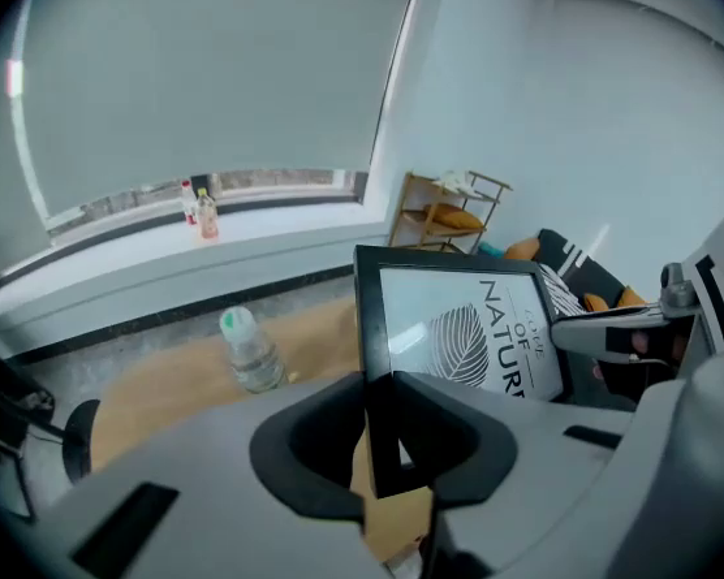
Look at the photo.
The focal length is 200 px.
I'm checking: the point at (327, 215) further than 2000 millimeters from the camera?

No

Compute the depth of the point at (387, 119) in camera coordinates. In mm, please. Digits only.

955

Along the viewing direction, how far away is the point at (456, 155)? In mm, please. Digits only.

1194

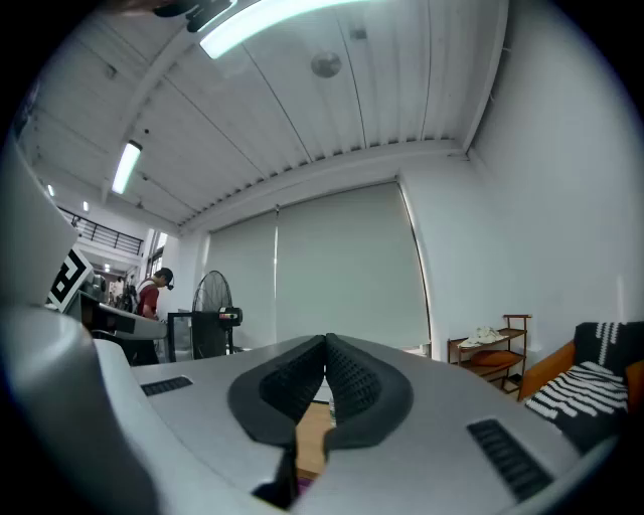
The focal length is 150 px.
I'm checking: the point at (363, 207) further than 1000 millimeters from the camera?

Yes

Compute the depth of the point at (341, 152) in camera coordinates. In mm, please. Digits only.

2021

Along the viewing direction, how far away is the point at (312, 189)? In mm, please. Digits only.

2293

